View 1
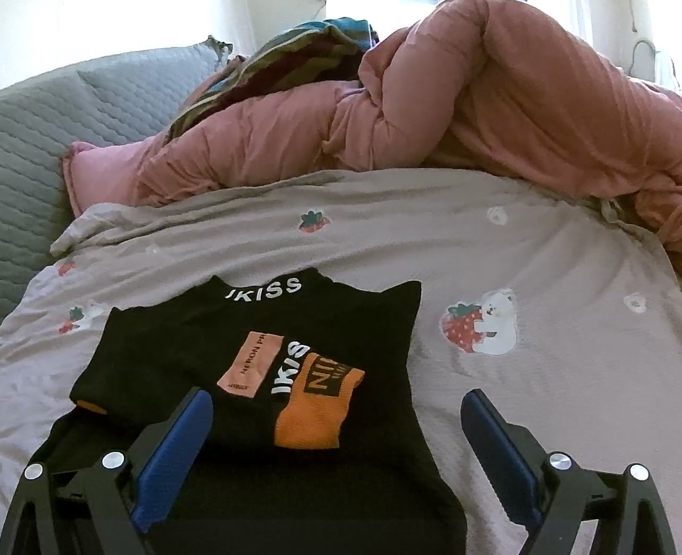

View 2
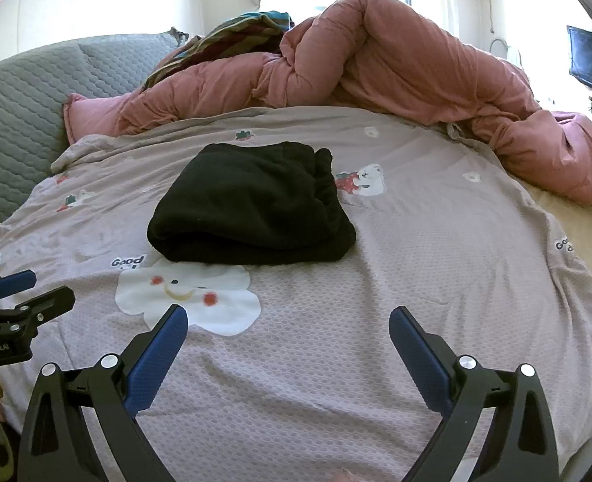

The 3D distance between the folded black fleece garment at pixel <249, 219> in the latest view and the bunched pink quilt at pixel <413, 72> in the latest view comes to 518 mm.
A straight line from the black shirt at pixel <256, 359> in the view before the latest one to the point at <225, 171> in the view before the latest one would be 429 mm long.
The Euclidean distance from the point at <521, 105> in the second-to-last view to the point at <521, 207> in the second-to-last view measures 171 mm.
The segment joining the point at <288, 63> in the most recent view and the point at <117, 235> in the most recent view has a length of 565 mm.
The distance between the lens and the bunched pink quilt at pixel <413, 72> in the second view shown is 427 mm.
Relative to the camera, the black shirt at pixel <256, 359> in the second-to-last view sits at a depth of 280 mm.
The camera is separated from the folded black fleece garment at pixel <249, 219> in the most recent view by 219 mm.
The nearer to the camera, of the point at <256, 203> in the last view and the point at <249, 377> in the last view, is the point at <249, 377> in the last view.
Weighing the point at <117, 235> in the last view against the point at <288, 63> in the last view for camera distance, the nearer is the point at <117, 235> in the last view.
